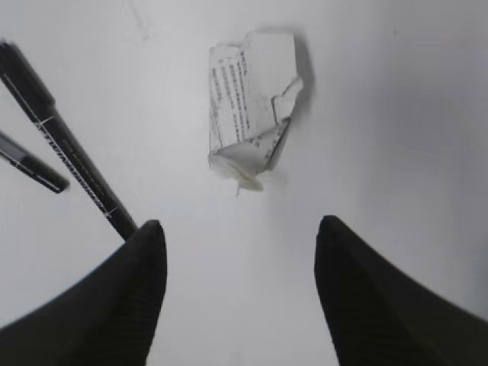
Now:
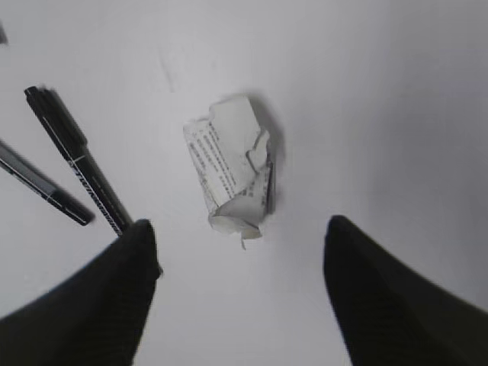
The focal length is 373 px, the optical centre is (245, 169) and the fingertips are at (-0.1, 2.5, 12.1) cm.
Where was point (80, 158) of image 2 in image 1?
[48, 120]
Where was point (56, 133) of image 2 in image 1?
[20, 93]
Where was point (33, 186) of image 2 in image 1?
[2, 153]
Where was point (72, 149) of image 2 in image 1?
[38, 110]
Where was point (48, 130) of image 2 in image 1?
[11, 90]
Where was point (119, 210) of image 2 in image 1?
[94, 175]
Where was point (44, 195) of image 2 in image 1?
[13, 162]
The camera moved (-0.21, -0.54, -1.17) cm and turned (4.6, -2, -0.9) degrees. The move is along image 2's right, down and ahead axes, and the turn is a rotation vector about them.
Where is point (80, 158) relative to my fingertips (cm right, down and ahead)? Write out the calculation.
Match in image 1: (48, 120)
Lens distortion: small, but the shift is too small to rely on once the turn is undone
Estimated depth ≈ 22.4 cm
Right of the camera = (x - centre x) · depth / focal length = (80 - 245) · 22.4 / 373 = -9.9 cm
Down from the camera = (y - centre y) · depth / focal length = (158 - 169) · 22.4 / 373 = -0.7 cm
Offset = (right, down, depth) - fingertips = (-9.9, -0.7, 22.4) - (-0.1, 2.5, 12.1) = (-9.8, -3.2, 10.3) cm
Between the fingers? no
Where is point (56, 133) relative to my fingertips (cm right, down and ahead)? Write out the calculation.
Match in image 1: (20, 93)
Lens distortion: small
With the camera's turn undone = (20, 93) rotated by (-4.6, 2, 0.9) degrees = (41, 122)
Shift in x = 41 - 56 = -15 px
Pixels from centre = 41 - 245 = -204 px
Depth = (focal length · move right - pixels from centre · move ahead) / shift = (373 · (-0.21) - (-204) · (-1.17)) / (-15) = (-78.33 - 238.68) / (-15) = -317.01 / (-15) = 21.1 cm
Right of the camera = (x - centre x) · depth / focal length = (56 - 245) · 21.1 / 373 = -10.7 cm
Down from the camera = (y - centre y) · depth / focal length = (133 - 169) · 21.1 / 373 = -2.0 cm
Offset = (right, down, depth) - fingertips = (-10.7, -2.0, 21.1) - (-0.1, 2.5, 12.1) = (-10.6, -4.5, 9.0) cm
Between the fingers? no
